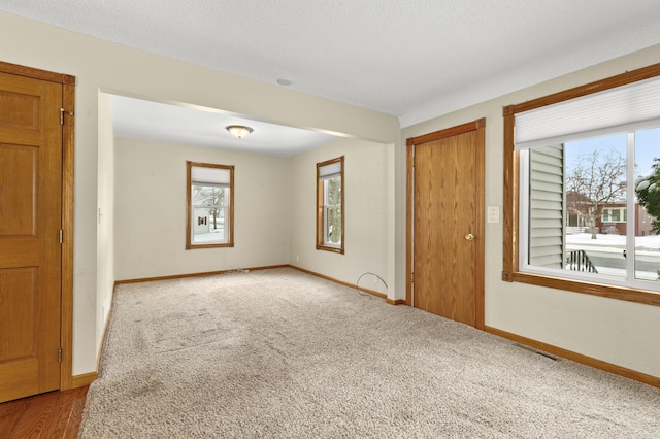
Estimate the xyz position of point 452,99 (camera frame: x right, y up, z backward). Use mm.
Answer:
(1402, 1378, -3637)

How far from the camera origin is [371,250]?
5020 millimetres

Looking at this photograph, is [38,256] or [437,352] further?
[437,352]

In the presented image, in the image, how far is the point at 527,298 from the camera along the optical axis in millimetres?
3029

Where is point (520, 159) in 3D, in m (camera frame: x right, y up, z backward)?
(1.89, 0.60, -3.15)

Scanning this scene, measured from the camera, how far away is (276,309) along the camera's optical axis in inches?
162

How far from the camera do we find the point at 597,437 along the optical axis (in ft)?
5.78

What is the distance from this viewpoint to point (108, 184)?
414cm

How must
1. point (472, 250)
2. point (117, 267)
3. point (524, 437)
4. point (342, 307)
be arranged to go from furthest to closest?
point (117, 267), point (342, 307), point (472, 250), point (524, 437)

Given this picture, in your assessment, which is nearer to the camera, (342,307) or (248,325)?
(248,325)

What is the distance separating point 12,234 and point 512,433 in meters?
3.35

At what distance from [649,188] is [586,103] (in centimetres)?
82

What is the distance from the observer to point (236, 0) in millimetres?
2008

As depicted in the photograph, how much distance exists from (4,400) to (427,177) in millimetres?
4281

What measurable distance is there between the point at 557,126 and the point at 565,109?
0.14 meters

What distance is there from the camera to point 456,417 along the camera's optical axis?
1.92 metres

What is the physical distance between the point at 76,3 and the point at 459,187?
3660mm

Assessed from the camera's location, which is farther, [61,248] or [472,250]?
[472,250]

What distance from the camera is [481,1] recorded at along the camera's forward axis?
2012mm

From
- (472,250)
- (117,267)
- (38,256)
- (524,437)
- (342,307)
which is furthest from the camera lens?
(117,267)

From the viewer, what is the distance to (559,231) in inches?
121

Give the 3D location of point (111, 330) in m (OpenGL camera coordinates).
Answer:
(-2.30, -1.17, -3.34)

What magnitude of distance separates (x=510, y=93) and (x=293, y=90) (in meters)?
2.20
